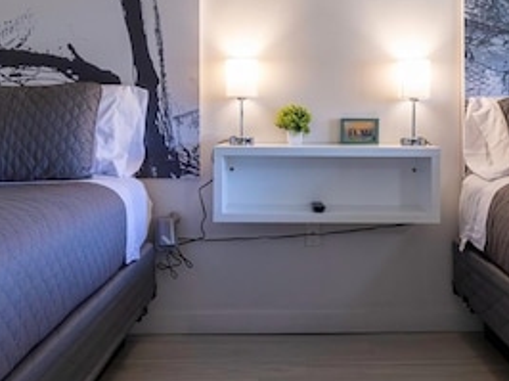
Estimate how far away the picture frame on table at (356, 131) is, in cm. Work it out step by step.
Endpoints: (339, 131), (379, 131)
Real size ≈ 17.9 cm
Apparent size = 379 - 339 = 40 px
Focal length ≈ 610 px
Distance = focal length · real size / apparent size = 610 · 17.9 / 40 = 273.0 cm
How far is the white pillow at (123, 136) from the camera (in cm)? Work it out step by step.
Endpoints: (123, 84), (117, 177)
Real size ≈ 38.8 cm
Apparent size = √((123 - 117)² + (177 - 84)²) = 93 px
Distance = focal length · real size / apparent size = 610 · 38.8 / 93 = 254.5 cm
